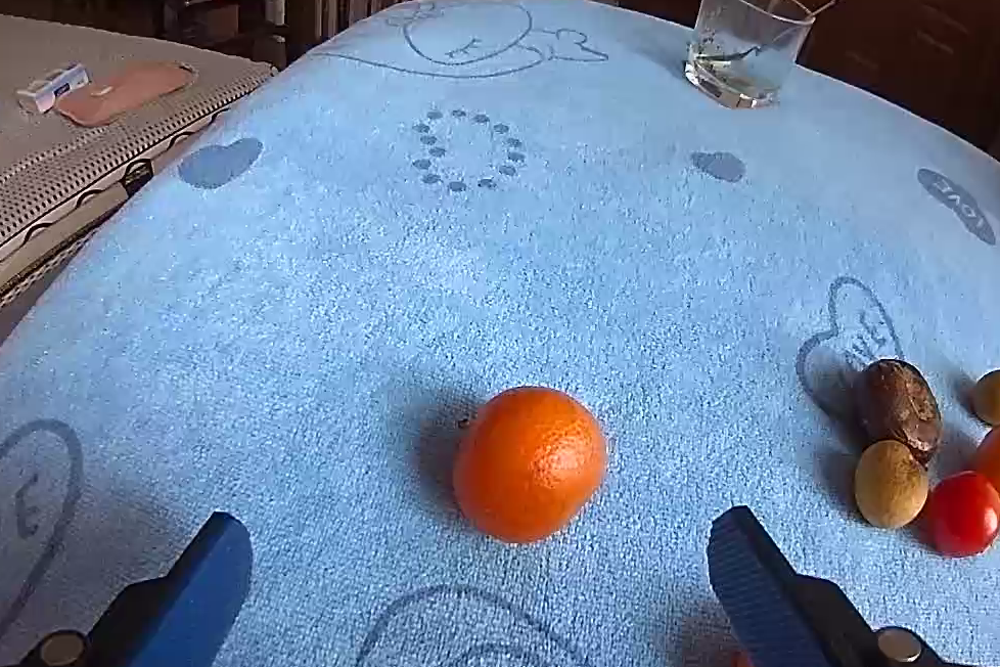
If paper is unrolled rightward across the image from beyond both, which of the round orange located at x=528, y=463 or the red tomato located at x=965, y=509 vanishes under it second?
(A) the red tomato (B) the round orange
(A)
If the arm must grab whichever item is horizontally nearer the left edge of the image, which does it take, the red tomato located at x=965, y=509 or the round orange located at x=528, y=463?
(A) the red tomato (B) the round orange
(B)
